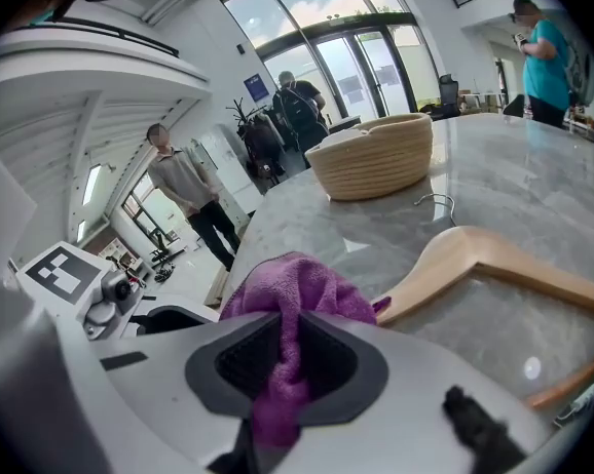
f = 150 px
**Question:** For this photo, is the purple cloth located at (297, 285) or the round ribbed basket located at (374, 158) closer to the camera? Answer in a sentence.
**Answer:** Checking the purple cloth located at (297, 285) against the round ribbed basket located at (374, 158), the one with less depth is the purple cloth.

**Question:** Say how far the round ribbed basket located at (374, 158) is from the purple cloth located at (297, 285). Answer in a sentence.
**Answer:** The distance of the round ribbed basket located at (374, 158) from the purple cloth located at (297, 285) is about 18.8 cm.

**Question:** the surface at (240, 344) or the surface at (282, 155) nearer to camera
Answer in a sentence.
**Answer:** For the surface at (240, 344) versus the surface at (282, 155), closer to the camera is the surface at (240, 344).

**Question:** camera to the surface at (233, 194) distance pls
Tell me briefly.
**Answer:** The camera depth at the surface at (233, 194) is 277.2 cm.

**Question:** I need to know which of the surface at (282, 241) and the surface at (228, 168) is farther from the camera. Answer in a sentence.
**Answer:** Of the surface at (282, 241) and the surface at (228, 168), the camera is farther from the surface at (228, 168).

**Question:** depth from camera for the surface at (423, 158)
Answer in a sentence.
**Answer:** The camera sees the surface at (423, 158) at a depth of 17.6 cm.

